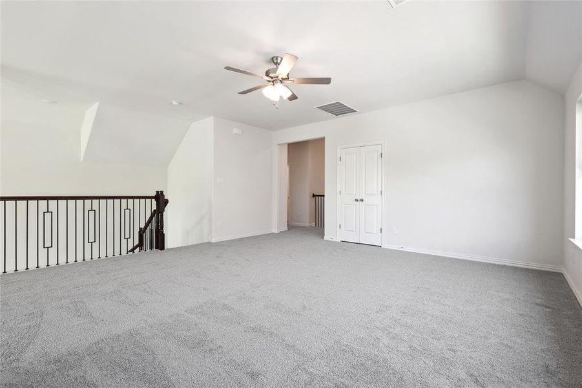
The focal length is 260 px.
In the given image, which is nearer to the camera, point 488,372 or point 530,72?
point 488,372

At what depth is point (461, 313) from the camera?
2.40 metres

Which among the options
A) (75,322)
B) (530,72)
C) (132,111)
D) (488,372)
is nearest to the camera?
(488,372)

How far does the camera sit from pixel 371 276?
136 inches

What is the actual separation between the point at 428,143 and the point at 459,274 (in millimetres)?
2322

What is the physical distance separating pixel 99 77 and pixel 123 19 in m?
1.71

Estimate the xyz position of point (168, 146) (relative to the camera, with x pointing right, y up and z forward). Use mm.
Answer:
(-3117, 1212, 6754)

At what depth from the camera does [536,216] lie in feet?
12.5

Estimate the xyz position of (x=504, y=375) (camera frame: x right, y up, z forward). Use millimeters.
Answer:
(1284, -1091, 1594)

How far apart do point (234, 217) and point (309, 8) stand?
4695mm

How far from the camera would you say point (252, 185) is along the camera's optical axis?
6.68 m

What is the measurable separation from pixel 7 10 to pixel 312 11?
109 inches

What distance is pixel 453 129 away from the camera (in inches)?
176

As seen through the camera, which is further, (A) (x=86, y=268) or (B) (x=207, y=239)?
(B) (x=207, y=239)

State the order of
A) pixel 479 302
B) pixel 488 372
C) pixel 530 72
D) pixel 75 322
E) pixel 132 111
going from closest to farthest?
pixel 488 372 → pixel 75 322 → pixel 479 302 → pixel 530 72 → pixel 132 111

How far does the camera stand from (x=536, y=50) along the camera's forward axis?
2916mm

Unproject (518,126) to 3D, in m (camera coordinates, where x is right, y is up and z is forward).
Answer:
(3.38, 1.00, 3.94)

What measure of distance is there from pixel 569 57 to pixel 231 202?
5.72 meters

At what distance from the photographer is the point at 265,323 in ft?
7.23

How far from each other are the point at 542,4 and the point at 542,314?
2675 millimetres

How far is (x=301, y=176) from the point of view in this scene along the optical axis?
880 cm

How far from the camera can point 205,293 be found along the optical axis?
286 centimetres
